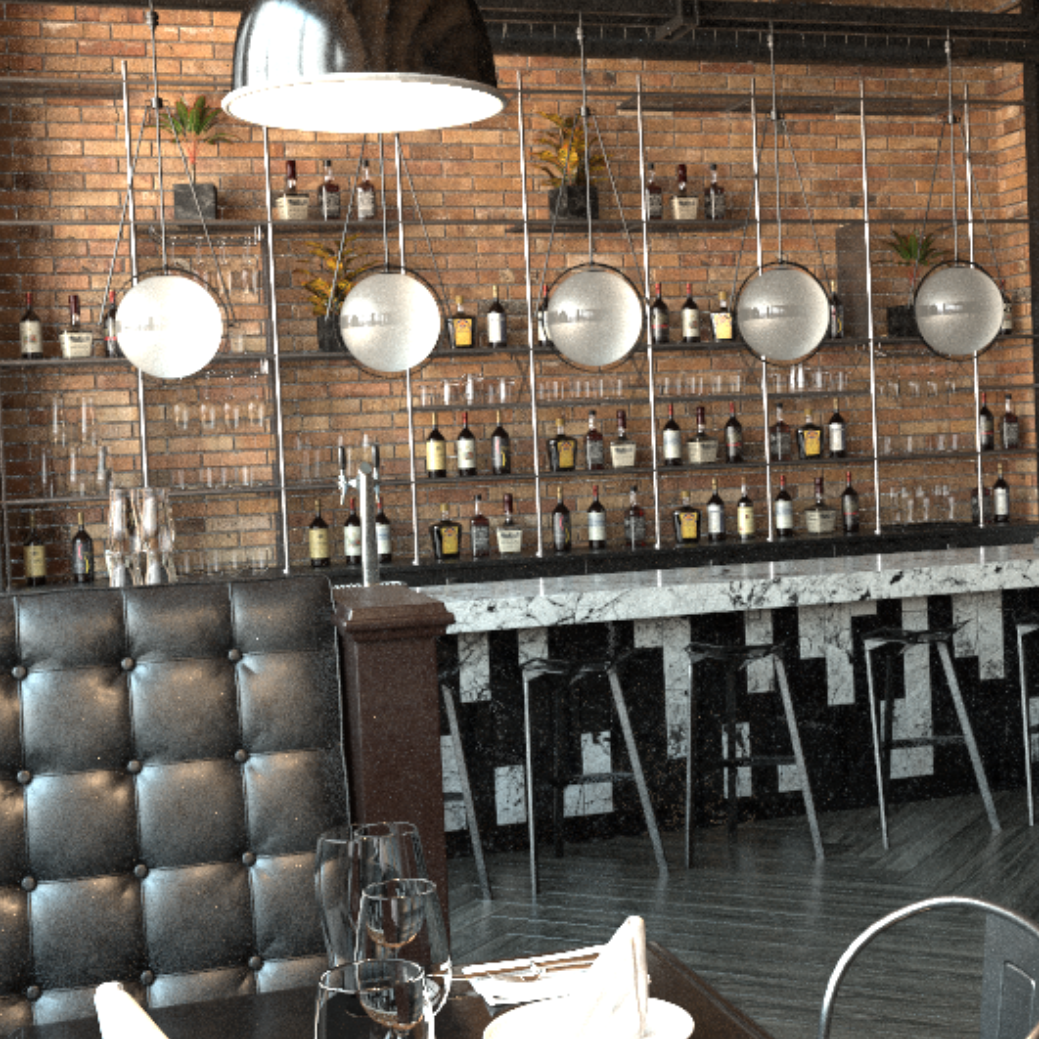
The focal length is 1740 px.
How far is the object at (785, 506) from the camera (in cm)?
841.2
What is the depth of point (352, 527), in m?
7.713
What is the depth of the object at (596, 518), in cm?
810.2
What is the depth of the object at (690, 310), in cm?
825.9
